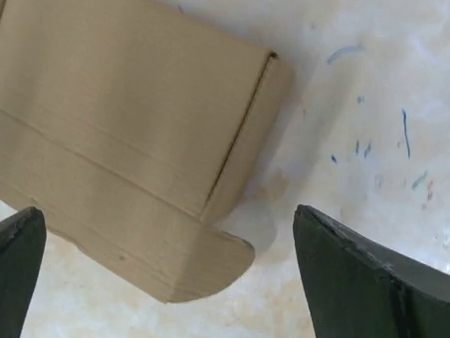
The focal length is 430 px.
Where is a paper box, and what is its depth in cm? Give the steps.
Pixel: (121, 127)
Opposite edges: (80, 250), (168, 7)
Span in pixels = √((168 - 80)² + (250 - 7)²) = 258 px
Physical span ≈ 14.1 cm
Depth = focal length × physical span / span in pixels = 430 × 14.1 / 258 = 23.5 cm
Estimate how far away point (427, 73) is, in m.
0.22
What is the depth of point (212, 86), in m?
0.21
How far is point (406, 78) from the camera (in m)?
0.23
